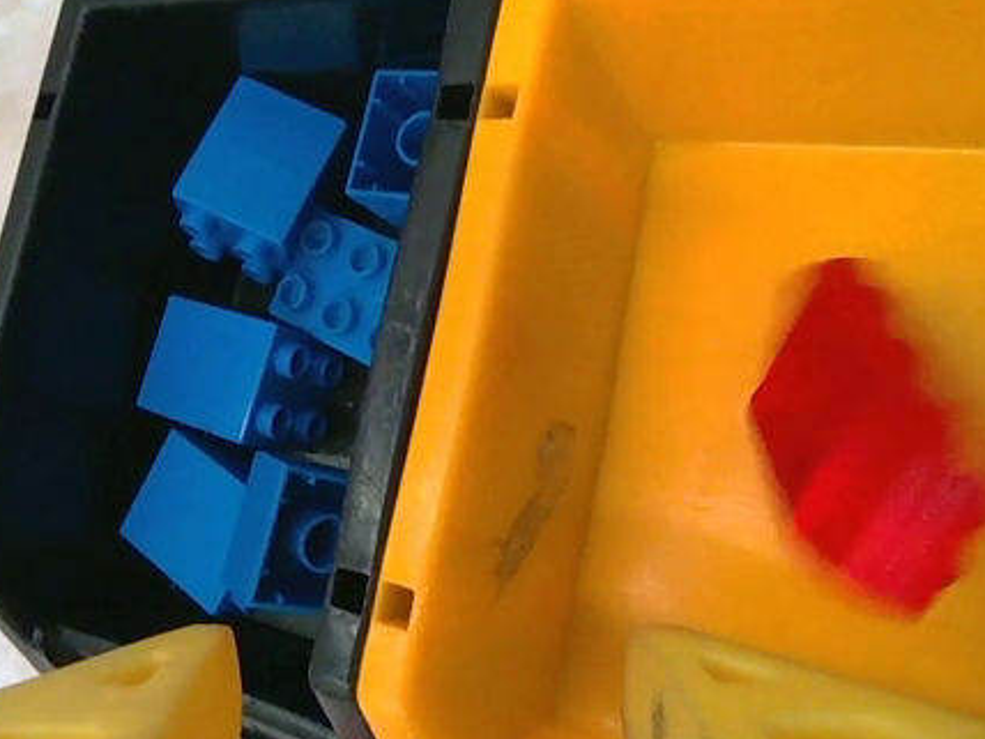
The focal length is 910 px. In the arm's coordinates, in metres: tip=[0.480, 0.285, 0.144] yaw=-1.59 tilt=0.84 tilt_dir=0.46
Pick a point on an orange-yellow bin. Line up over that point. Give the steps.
Orange-yellow bin: at (981, 229)
Where the gripper would land: (688, 620)
Gap right in the picture ≈ 0.068 m
Gap up in the picture ≈ 0.080 m
Picture right, in the arm's axes = (cos(yaw), sin(yaw)) = (cos(-1.59), sin(-1.59)) = (-0.019, -1.000)
Picture up, in the arm's axes = (-sin(yaw), cos(yaw)) = (1.000, -0.019)
Move = gap right * picture right + gap up * picture up = 0.068 * (-0.019, -1.000) + 0.080 * (1.000, -0.019) = (0.079, -0.070) m
New position = tip + move = (0.480, 0.285) + (0.079, -0.070) = (0.559, 0.215) m
Distance to move = sqrt(0.079^2 + (-0.070)^2) = 0.106 m
Lined up already (within 0.02 m)? 0.106 >= 0.02, so no
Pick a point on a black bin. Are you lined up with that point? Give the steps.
Black bin: at (12, 367)
Where the gripper would land: (688, 620)
Gap right in the picture ≈ -0.137 m
Gap up in the picture ≈ 0.058 m
Picture right, in the arm's axes = (cos(yaw), sin(yaw)) = (cos(-1.59), sin(-1.59)) = (-0.019, -1.000)
Picture up, in the arm's axes = (-sin(yaw), cos(yaw)) = (1.000, -0.019)
Move = gap right * picture right + gap up * picture up = -0.137 * (-0.019, -1.000) + 0.058 * (1.000, -0.019) = (0.061, 0.136) m
New position = tip + move = (0.480, 0.285) + (0.061, 0.136) = (0.541, 0.421) m
Distance to move = sqrt(0.061^2 + 0.136^2) = 0.149 m
Lined up (within 0.02 m)? 0.149 >= 0.02, so no
